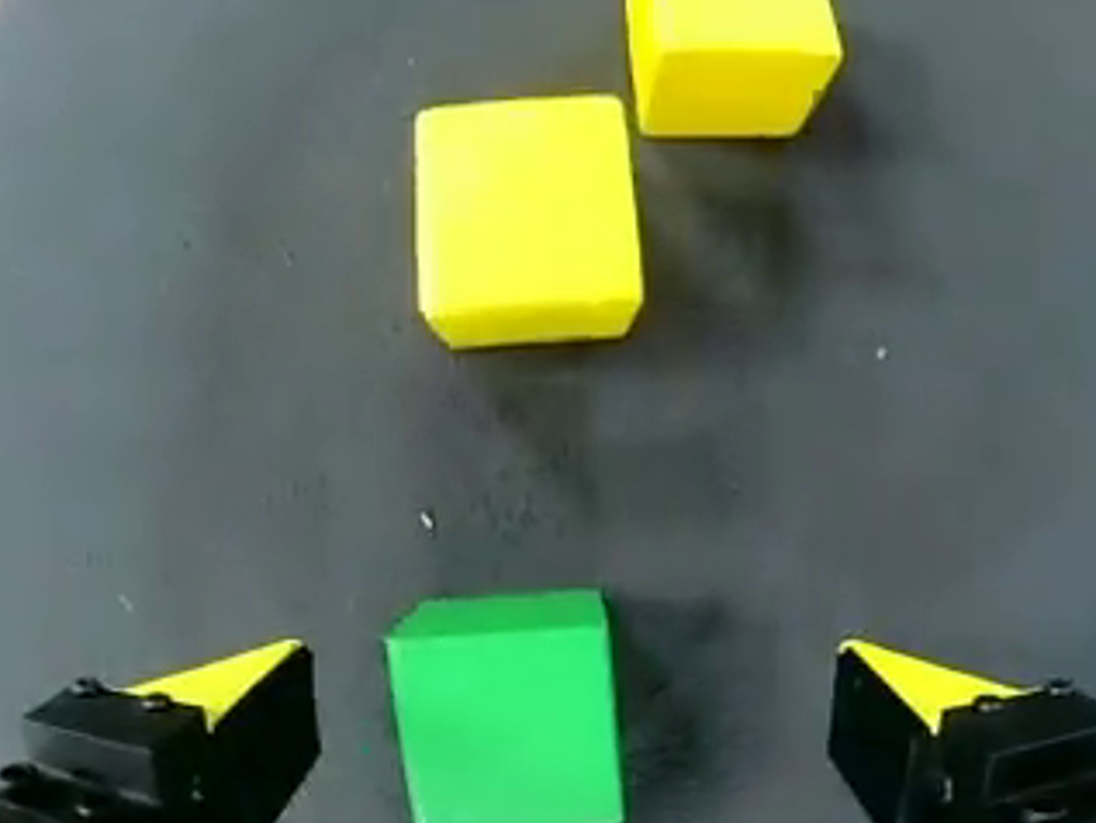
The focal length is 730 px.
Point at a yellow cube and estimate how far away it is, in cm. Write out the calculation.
Pixel: (527, 212)
Endpoints: (418, 229), (635, 214)
Apparent size = sqrt((635 - 418)^2 + (229 - 214)^2) = 218 px
True size: about 2.9 cm
Distance from the camera = focal length * true size / apparent size = 730 * 2.9 / 218 = 9.7 cm
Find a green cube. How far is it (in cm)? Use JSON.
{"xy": [503, 679], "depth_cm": 9.0}
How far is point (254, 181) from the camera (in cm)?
12.5
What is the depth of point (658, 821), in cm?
11.7
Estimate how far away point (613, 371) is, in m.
0.124
